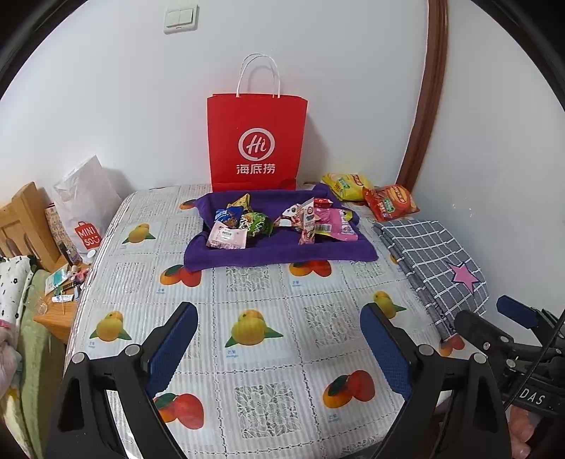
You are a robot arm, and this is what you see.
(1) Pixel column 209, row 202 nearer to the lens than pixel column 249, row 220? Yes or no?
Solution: no
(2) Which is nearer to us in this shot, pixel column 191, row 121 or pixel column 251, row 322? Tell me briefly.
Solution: Pixel column 251, row 322 is nearer.
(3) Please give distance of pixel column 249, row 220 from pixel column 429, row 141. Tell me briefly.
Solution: About 70.9 centimetres apart.
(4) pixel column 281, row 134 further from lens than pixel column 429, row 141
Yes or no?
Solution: no
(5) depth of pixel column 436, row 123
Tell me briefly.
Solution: 52.0 centimetres from the camera.
